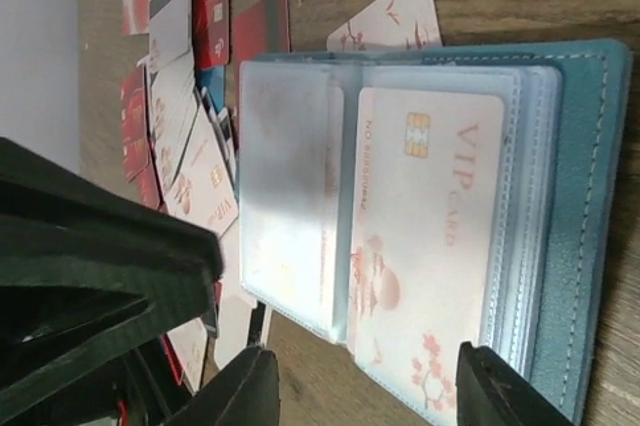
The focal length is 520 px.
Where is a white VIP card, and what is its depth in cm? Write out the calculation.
Location: (430, 144)
Opposite edges: (409, 401), (432, 93)
Apparent span = sqrt((432 - 409)^2 + (401 - 93)^2) = 309 px
Actual span: about 8.5 cm
Distance from the camera = focal length * actual span / apparent span = 520 * 8.5 / 309 = 14.3 cm
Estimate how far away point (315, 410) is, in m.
0.21
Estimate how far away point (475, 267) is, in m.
0.12
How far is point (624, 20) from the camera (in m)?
0.10
